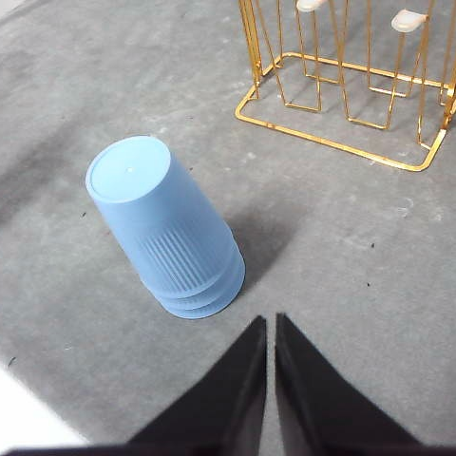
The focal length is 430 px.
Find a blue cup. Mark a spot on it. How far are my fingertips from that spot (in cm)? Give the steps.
Where the fingertips would meet: at (272, 329), depth ≈ 12.3 cm
Blue cup: at (169, 230), depth ≈ 28.3 cm
Forward = object depth - fingertip depth = 28.3 - 12.3 = 16.0 cm
Right of the fingertips ≈ -6.7 cm
Down from the fingertips ≈ -2.7 cm
Distance = √(forward² + right² + down²) = √(16.0² + (-6.7)² + (-2.7)²) = 17.6 cm
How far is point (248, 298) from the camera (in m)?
0.37
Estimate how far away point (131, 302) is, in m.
0.39
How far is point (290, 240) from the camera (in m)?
0.40
